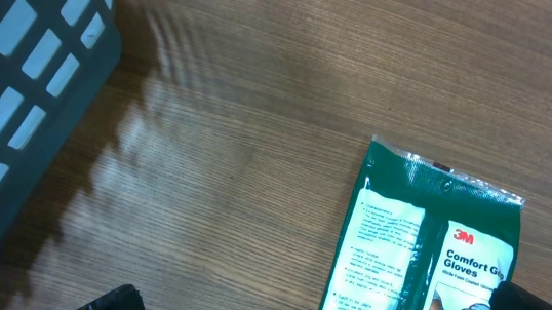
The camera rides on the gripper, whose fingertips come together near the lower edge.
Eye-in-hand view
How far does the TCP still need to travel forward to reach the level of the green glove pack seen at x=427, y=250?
0.124 m.
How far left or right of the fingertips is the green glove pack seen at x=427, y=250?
Right by 0.079 m.
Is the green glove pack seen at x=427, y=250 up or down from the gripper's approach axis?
Down.
